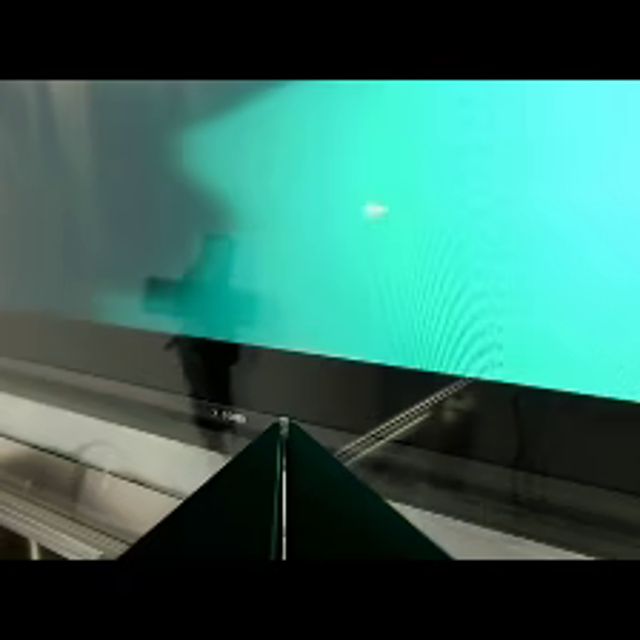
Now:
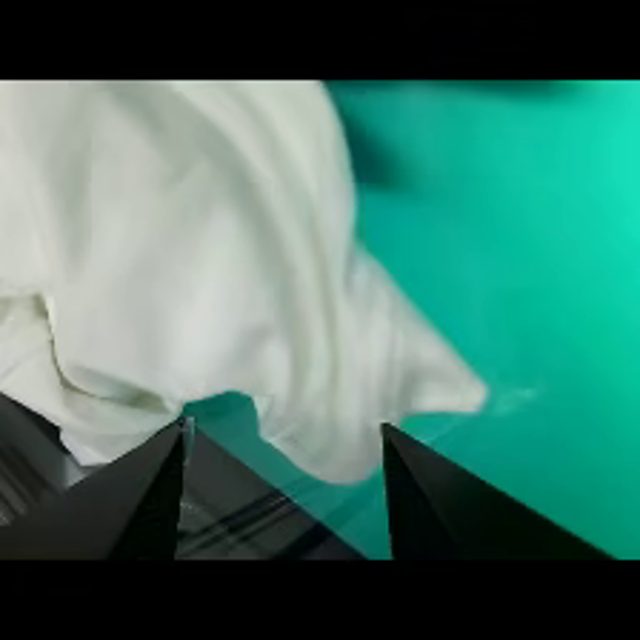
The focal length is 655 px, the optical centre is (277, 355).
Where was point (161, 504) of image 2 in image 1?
on the gripper
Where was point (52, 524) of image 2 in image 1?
on the gripper
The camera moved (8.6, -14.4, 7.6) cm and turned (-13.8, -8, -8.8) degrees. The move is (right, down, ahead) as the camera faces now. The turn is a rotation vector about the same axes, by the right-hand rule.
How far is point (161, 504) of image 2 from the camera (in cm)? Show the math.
In image 1: it moves with the camera, so can't triangulate
Depth ≈ 17.3 cm
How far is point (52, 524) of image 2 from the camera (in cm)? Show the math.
In image 1: it moves with the camera, so can't triangulate
Depth ≈ 13.6 cm
